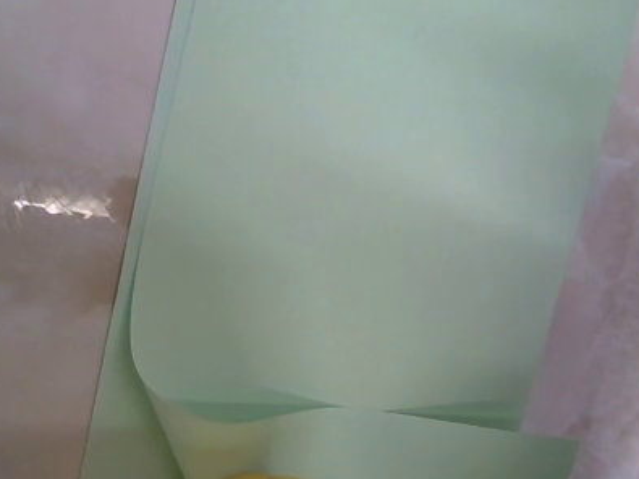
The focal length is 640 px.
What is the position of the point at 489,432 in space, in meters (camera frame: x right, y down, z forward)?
(0.035, 0.040, 0.134)

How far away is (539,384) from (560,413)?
0.01m

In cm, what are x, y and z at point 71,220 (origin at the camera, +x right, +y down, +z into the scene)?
(-2.8, -0.2, 6.9)

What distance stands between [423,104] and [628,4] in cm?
7.0

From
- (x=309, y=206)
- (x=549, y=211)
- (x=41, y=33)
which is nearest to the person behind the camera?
(x=41, y=33)

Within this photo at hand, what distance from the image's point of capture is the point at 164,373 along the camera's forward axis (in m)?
0.08

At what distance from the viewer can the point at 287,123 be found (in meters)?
0.09

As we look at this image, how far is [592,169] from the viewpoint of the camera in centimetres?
14.7

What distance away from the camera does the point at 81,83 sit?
0.07 m

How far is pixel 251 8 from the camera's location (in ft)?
0.27

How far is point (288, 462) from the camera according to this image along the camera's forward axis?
0.313ft

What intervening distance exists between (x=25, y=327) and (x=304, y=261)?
0.132 ft

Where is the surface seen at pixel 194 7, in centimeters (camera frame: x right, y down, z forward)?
(-1.5, -2.7, 7.6)

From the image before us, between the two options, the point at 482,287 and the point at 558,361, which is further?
the point at 558,361

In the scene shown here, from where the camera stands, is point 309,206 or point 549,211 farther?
point 549,211

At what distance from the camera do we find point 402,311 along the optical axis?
0.11m

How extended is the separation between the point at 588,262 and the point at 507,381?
3.7 centimetres

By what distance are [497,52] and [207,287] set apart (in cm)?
6.9

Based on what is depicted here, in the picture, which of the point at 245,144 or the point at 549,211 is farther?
the point at 549,211

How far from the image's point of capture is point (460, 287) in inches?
4.70

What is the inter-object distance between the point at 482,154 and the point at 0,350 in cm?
8.7

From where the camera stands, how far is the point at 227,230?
8.3 cm

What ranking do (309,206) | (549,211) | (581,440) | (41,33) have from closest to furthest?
(41,33), (309,206), (549,211), (581,440)
